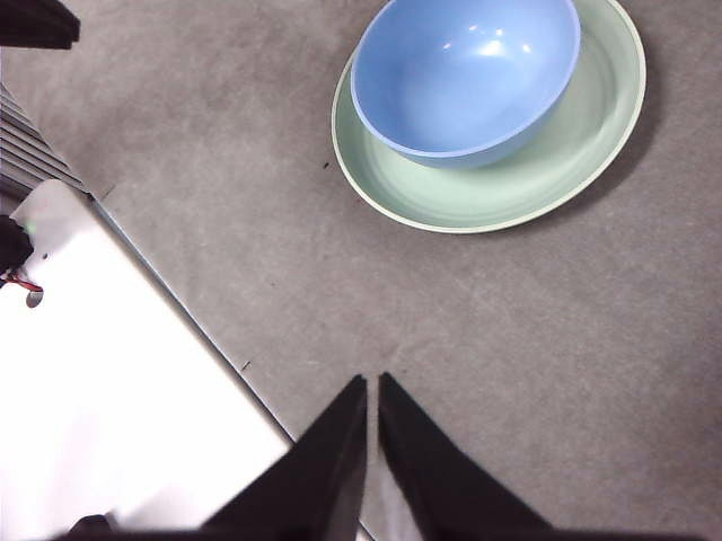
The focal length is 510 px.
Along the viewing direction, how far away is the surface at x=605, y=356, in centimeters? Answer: 28.0 centimetres
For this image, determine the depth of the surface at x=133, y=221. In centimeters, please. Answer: 43.0 centimetres
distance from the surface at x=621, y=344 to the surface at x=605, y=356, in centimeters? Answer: 1.1 centimetres
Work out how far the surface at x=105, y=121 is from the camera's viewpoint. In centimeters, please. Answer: 48.3 centimetres
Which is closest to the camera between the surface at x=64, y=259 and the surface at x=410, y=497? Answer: the surface at x=410, y=497
